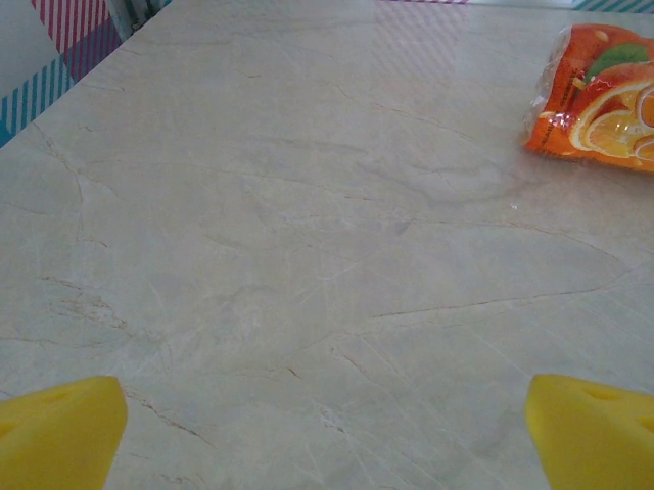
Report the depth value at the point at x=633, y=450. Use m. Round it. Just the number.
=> 0.06
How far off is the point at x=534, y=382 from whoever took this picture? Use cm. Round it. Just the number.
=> 9
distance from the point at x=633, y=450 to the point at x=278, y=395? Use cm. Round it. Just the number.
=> 11
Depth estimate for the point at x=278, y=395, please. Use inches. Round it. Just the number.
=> 6
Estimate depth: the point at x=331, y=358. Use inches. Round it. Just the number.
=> 6
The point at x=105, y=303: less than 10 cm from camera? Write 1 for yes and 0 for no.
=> 0
